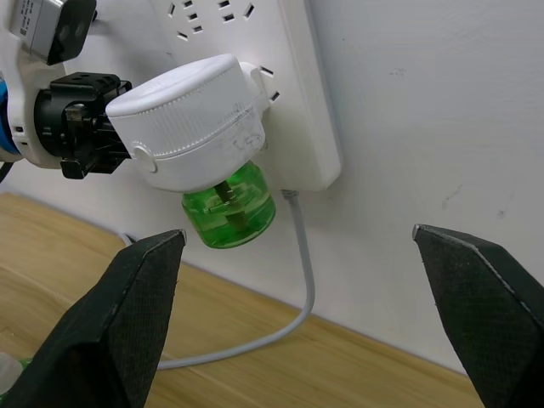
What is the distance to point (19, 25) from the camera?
0.593ft

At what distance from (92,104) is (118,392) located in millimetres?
188

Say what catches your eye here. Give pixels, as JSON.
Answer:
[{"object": "green bottle", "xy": [231, 214]}, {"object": "heater", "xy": [189, 124]}]

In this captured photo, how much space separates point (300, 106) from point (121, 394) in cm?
17.3

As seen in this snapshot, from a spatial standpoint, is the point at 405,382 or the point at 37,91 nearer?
the point at 37,91

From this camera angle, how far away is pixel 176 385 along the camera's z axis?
0.317 metres

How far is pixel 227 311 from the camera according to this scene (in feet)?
1.224

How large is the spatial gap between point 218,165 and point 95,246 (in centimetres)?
42.5

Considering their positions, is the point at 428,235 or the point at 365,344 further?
the point at 365,344

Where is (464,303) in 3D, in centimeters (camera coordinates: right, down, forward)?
(4.5, 2.4, 7.8)

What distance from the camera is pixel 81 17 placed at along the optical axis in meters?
0.194

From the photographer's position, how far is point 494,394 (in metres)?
0.068

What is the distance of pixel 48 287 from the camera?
0.432 metres

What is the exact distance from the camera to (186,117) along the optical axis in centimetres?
12.4

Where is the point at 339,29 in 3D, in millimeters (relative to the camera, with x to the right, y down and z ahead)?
(40, -101, 195)

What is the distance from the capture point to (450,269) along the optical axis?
84 mm

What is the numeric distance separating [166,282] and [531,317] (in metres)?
0.080

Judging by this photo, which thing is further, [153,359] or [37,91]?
[37,91]
